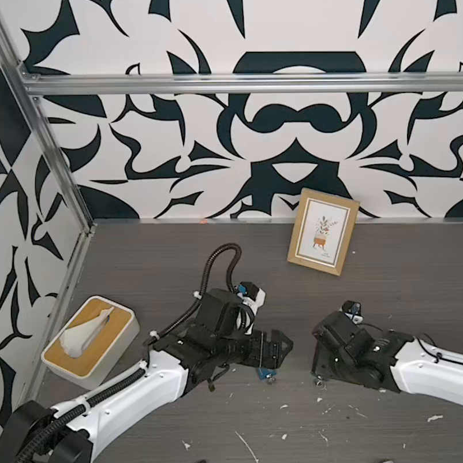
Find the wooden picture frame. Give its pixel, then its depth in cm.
(322, 229), 109.7 cm
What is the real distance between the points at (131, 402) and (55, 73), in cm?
78.5
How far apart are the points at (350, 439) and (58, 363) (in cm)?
60.9
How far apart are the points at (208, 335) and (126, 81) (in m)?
0.624
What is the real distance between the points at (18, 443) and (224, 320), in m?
0.317
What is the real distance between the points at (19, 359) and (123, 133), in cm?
56.7
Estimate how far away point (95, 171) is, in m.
1.149
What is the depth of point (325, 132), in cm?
107.7
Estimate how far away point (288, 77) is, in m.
0.960
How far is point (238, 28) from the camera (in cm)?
88.2
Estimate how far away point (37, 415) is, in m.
0.448
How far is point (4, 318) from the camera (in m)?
0.920
